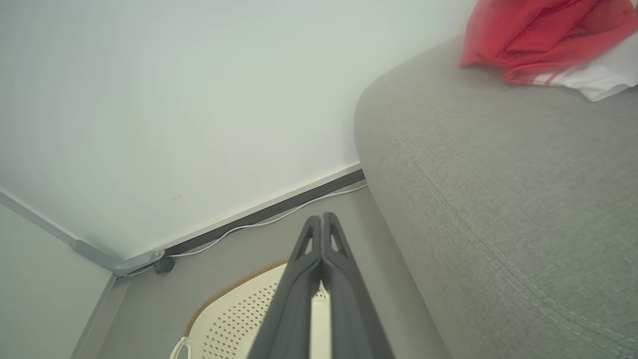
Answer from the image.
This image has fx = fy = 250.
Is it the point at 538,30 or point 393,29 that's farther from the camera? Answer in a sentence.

Point 393,29 is further.

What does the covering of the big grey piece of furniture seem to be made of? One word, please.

Fabric

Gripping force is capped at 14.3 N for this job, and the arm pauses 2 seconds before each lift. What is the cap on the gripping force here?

The gripping force is capped at 14.3 N.

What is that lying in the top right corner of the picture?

A crumpled red and white cloth

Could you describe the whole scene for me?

The camera looks past dark gripper fingers into the corner of a room with pale walls and a grey floor. A grey upholstered piece of furniture fills the right side, with red and white fabric resting on it. A cream perforated basket-like object sits on the floor, and a white cable runs along the dark baseboard.

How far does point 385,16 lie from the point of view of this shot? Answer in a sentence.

I'd say 0.53 meters.

